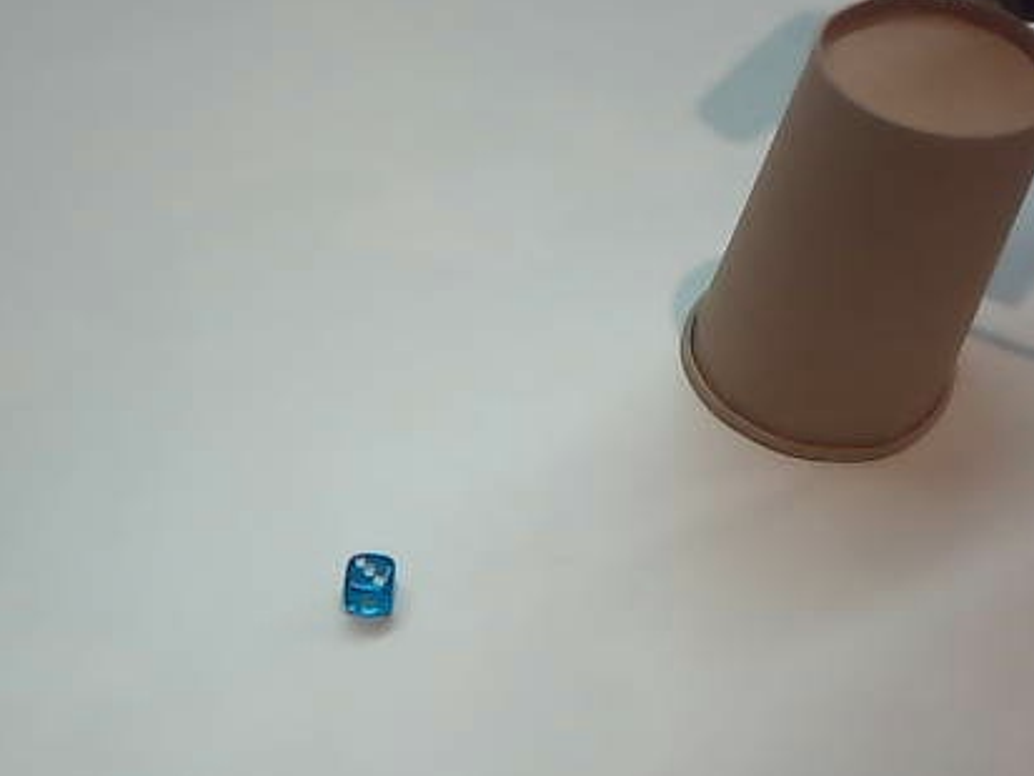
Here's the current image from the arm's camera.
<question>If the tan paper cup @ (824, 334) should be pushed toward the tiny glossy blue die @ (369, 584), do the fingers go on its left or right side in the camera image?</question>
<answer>right</answer>
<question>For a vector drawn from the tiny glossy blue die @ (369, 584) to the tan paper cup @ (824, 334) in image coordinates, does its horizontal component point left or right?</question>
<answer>right</answer>
